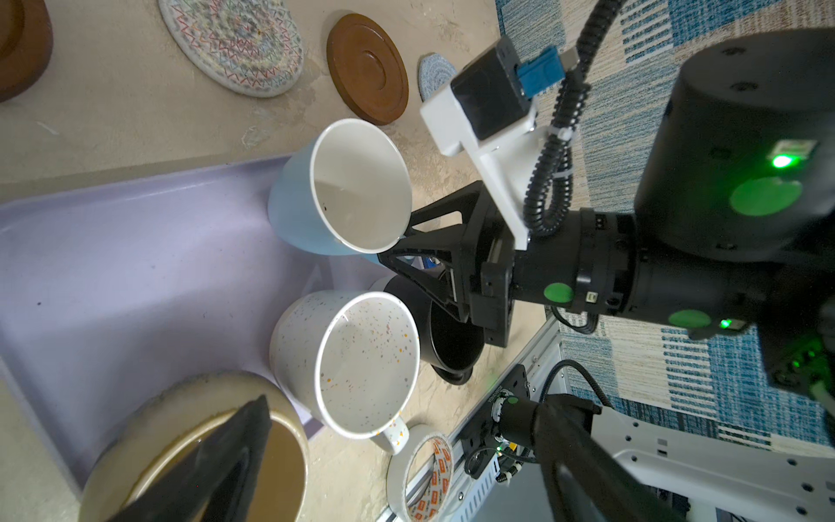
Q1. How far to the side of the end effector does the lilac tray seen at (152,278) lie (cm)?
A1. 16.4 cm to the left

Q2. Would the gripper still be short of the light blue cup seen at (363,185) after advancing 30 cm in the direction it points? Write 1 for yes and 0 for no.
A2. 0

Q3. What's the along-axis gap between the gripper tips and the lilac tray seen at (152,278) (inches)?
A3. 4.2 in

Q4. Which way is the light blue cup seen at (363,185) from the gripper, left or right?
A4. left

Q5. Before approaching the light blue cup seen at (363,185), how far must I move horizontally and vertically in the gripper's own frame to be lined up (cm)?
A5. 2.7 cm to the left, 2.7 cm up

